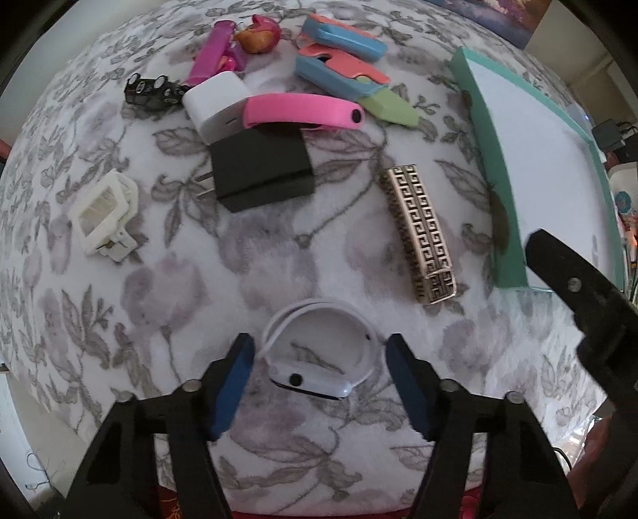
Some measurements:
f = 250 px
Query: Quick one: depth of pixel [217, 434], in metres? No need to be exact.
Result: 0.06 m, roughly.
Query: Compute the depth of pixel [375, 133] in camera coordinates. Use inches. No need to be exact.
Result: About 6 in.
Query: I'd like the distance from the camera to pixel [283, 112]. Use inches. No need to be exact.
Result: The camera is 4 in from pixel [283, 112].
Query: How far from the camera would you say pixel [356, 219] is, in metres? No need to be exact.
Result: The camera is 0.14 m from pixel [356, 219].
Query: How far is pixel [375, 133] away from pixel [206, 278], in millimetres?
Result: My estimate is 141 mm.
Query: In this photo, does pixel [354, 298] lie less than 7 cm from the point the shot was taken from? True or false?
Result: False
